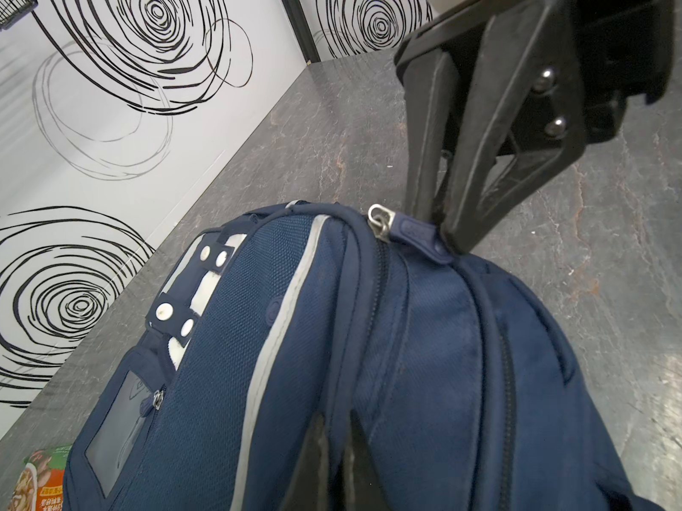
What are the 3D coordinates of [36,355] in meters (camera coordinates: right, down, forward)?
(-0.507, 0.156, 0.462)

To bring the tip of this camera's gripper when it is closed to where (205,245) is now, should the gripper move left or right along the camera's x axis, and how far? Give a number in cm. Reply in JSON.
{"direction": "left", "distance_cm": 13.0}

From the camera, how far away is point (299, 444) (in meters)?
0.096

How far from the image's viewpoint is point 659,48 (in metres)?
0.108

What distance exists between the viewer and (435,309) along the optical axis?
0.104 metres

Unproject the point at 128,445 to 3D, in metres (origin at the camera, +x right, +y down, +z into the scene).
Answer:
(-0.187, 0.156, 0.244)

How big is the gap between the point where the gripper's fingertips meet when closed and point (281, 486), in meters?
0.027

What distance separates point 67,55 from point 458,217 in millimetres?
631

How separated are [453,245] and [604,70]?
91 mm

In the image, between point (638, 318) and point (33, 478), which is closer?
point (638, 318)

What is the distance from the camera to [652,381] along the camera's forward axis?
202mm

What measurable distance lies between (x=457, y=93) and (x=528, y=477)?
14.2 cm

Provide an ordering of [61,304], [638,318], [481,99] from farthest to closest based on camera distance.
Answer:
[61,304] > [638,318] > [481,99]

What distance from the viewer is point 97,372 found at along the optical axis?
0.413 metres

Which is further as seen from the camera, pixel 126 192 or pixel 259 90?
pixel 259 90

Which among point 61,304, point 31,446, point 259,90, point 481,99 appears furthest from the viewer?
point 259,90

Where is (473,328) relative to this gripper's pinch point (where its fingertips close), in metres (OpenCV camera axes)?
(0.049, -0.029, 0.007)

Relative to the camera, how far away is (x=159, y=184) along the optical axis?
566 mm

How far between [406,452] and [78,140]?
63.2 centimetres

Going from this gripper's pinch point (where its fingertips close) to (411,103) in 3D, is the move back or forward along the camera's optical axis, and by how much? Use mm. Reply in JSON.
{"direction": "forward", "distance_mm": 38}

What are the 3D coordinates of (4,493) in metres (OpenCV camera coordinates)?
(-0.437, 0.288, 0.355)

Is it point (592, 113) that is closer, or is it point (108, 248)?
point (592, 113)

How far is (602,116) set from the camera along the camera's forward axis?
121 mm

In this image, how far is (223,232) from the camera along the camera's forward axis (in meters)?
0.264

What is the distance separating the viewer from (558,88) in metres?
0.110

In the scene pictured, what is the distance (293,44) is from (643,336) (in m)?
0.862

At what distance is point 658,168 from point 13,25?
0.794 m
